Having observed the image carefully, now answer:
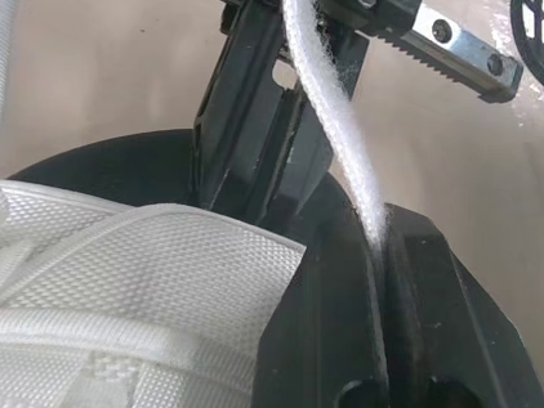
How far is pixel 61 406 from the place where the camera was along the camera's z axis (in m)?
0.073

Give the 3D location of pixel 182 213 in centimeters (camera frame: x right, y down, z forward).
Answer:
(-1.7, 0.2, 10.0)

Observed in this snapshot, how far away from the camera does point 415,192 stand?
0.652 ft

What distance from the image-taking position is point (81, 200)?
101mm

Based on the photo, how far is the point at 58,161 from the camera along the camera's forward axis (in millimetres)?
132

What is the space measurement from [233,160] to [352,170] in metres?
0.035

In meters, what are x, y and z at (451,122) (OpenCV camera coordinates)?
(0.085, -0.038, 0.233)

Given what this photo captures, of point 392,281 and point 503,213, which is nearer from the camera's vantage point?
point 392,281

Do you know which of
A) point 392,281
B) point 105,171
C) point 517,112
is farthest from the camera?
point 517,112

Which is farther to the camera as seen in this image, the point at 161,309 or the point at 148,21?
the point at 148,21

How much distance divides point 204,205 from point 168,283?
29 mm

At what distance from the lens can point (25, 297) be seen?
0.277ft

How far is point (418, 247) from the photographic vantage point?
7.3 centimetres

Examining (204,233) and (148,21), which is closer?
(204,233)

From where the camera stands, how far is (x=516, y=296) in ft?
0.597

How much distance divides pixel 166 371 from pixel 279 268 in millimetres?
30

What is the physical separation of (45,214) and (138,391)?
4.0 centimetres

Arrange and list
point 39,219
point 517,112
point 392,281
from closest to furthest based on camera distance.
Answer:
point 392,281, point 39,219, point 517,112

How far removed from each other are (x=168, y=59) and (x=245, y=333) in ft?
0.453

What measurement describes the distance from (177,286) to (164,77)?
4.72 inches

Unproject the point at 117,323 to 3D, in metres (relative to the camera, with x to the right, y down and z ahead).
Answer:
(-0.024, 0.019, 0.081)

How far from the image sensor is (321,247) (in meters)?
0.079

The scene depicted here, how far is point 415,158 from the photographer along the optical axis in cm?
21.0
